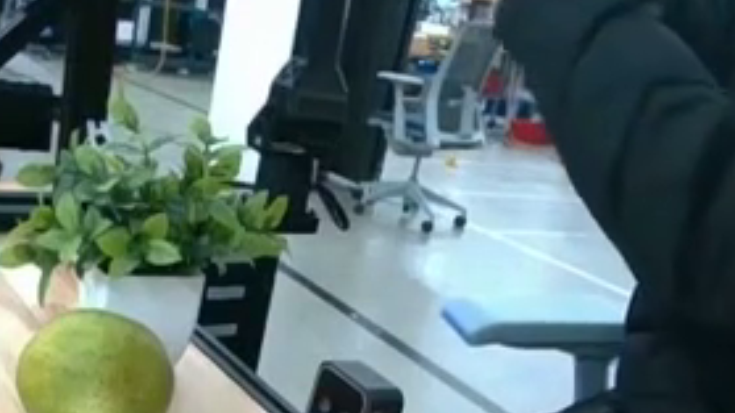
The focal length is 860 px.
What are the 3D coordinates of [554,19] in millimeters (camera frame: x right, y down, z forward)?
(99, -101, 506)

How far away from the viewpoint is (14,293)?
0.592 m

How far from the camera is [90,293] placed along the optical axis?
0.481m

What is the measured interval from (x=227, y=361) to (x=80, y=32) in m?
0.347

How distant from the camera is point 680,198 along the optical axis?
0.482 metres

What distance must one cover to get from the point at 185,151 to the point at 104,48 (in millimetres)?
285

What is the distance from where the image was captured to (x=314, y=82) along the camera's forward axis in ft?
2.830

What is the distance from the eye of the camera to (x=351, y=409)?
0.441 m

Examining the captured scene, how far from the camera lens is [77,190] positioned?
1.529ft

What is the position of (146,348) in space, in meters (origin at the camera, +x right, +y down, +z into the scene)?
(-0.110, 0.070, 0.408)

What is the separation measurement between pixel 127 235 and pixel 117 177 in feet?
0.108

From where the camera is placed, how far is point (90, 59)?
2.417ft

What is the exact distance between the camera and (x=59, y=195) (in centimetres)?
47.0

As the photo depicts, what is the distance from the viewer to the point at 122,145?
479mm

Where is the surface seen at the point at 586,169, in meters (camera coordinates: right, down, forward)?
(0.118, -0.019, 0.508)
